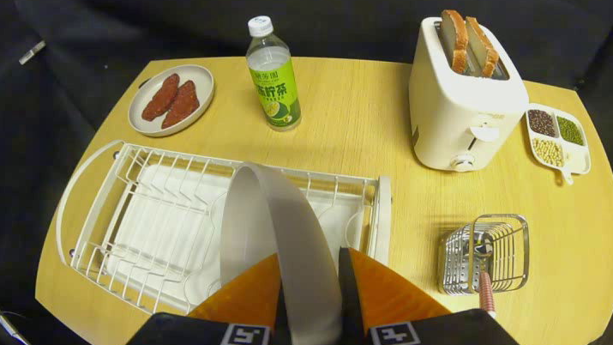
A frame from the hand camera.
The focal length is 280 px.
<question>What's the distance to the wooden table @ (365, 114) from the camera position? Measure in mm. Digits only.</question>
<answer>477</answer>
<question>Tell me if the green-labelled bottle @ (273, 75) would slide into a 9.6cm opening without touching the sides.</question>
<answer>Yes.</answer>
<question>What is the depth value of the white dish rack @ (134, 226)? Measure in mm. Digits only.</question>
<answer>354</answer>
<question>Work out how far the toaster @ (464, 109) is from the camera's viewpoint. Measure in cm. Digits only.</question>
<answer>28.0</answer>
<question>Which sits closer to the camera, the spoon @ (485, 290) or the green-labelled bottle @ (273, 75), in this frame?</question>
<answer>spoon</answer>
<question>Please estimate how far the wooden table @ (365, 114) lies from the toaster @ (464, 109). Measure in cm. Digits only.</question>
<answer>21.4</answer>
